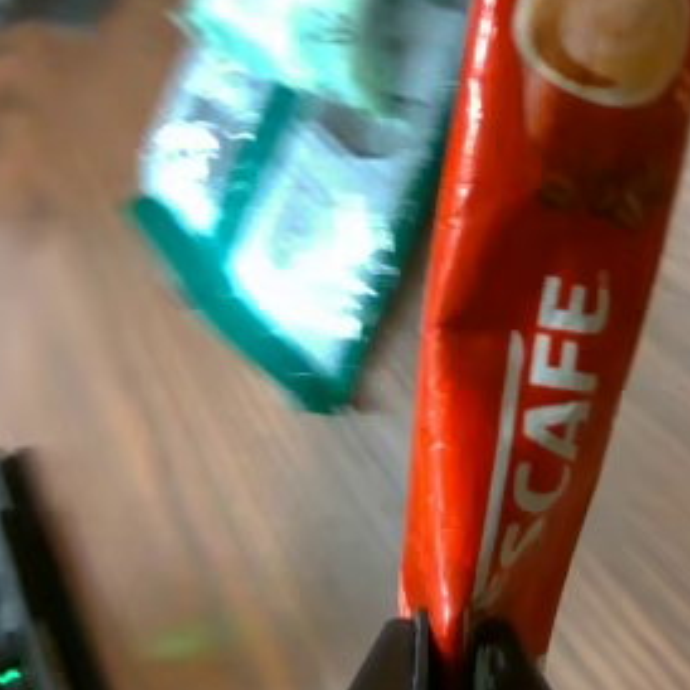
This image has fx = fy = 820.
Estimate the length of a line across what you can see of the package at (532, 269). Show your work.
True size ~ 2.2 cm
Opposite edges: (436, 246), (647, 297)
Apparent size = sqrt((647 - 436)**2 + (297 - 246)**2) = 217 px
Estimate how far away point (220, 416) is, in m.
0.302
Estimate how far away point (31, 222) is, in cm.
47.6
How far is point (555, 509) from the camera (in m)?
0.087
